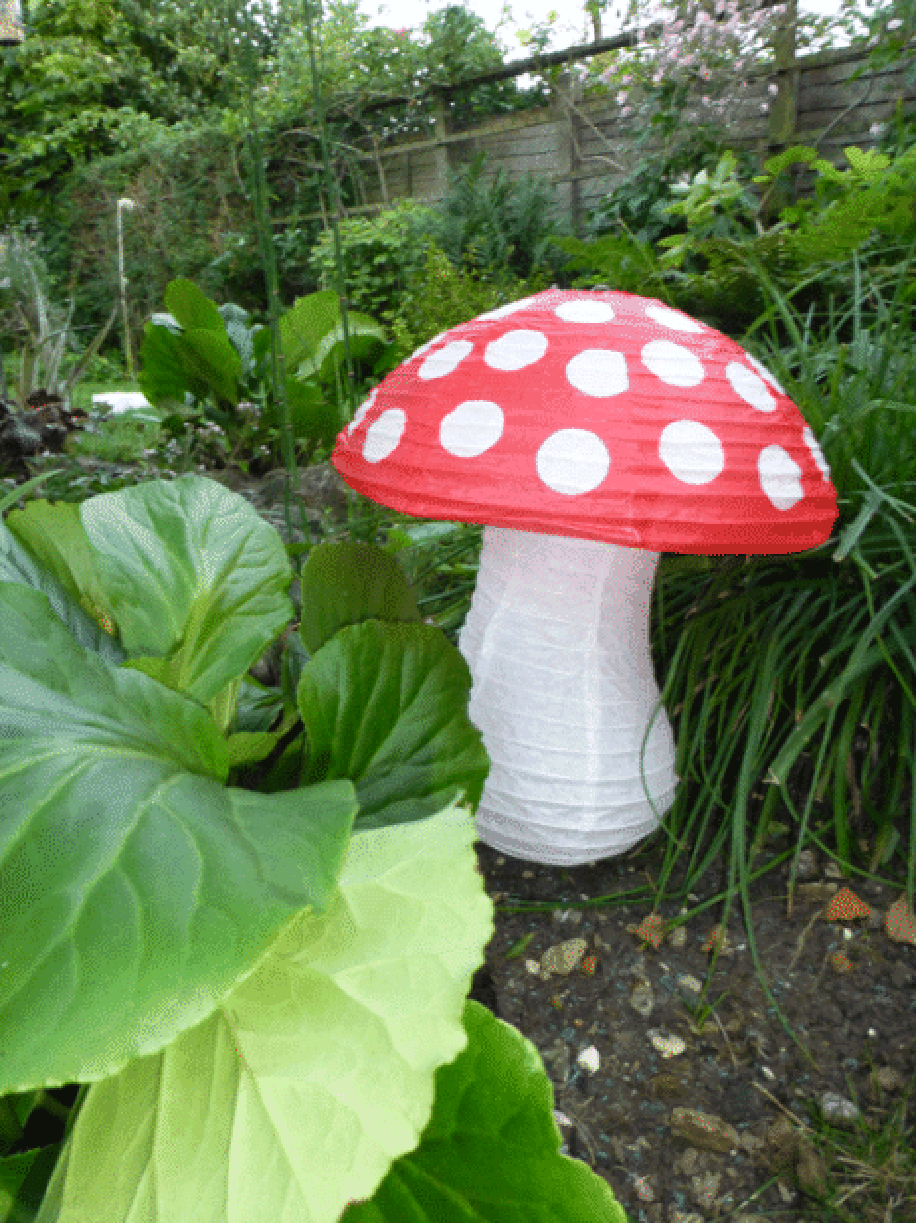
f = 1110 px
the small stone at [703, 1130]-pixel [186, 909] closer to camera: pixel [186, 909]
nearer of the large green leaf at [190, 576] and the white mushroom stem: the large green leaf
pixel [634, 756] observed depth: 864 millimeters
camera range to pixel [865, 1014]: 784 millimeters
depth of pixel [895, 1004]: 791 millimeters
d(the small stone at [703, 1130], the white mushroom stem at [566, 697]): 308 millimeters
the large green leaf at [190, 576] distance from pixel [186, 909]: 230 millimeters
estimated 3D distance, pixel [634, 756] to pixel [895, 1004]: 252 millimeters
